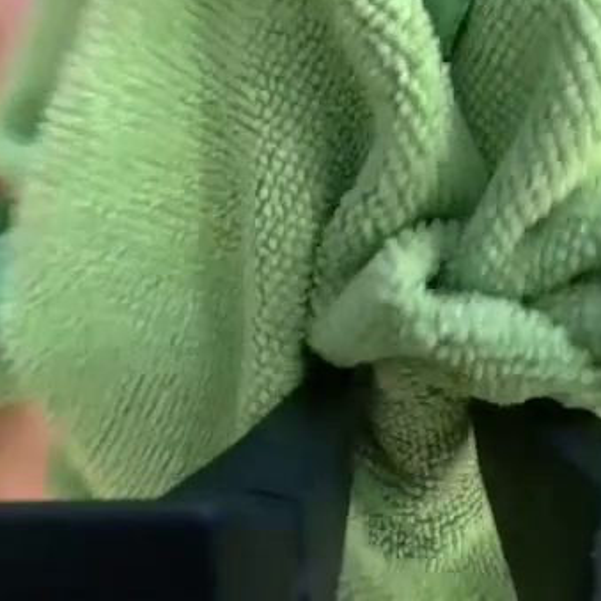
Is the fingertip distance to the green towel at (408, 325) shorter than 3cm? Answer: no
